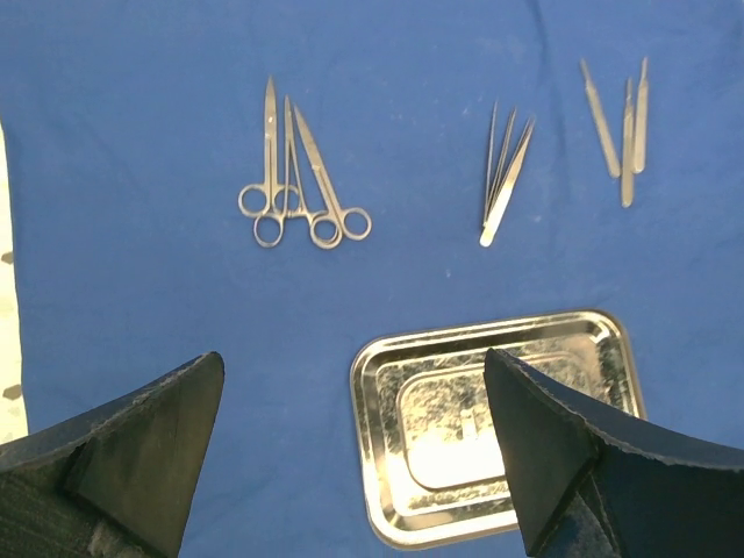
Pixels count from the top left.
the blue cloth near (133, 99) ahead of fingertips along the gripper's pointing direction (centimetres)	30.1
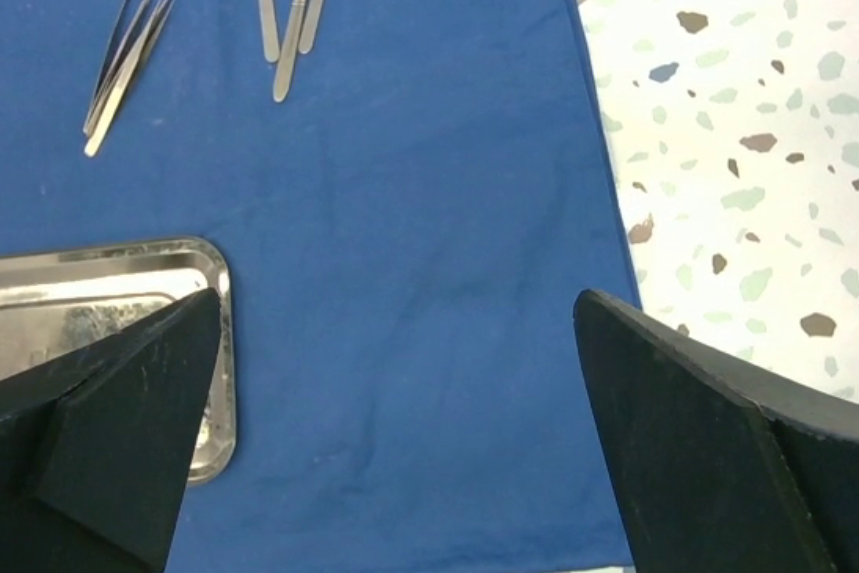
the blue cloth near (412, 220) ahead of fingertips along the gripper's pointing direction (centimetres)	18.0
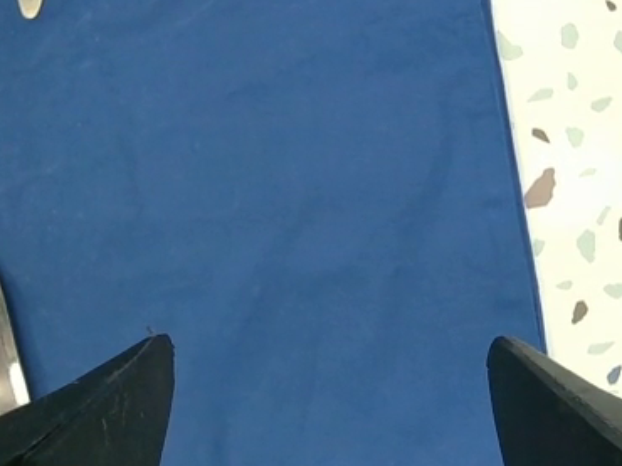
the blue cloth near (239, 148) ahead of fingertips along the gripper's pointing direction (centimetres)	16.4
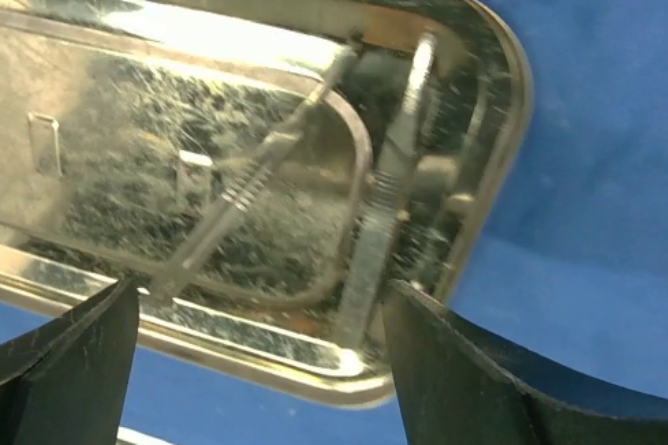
the blue cloth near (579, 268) ahead of fingertips along the gripper's pointing direction (centimetres)	1.4
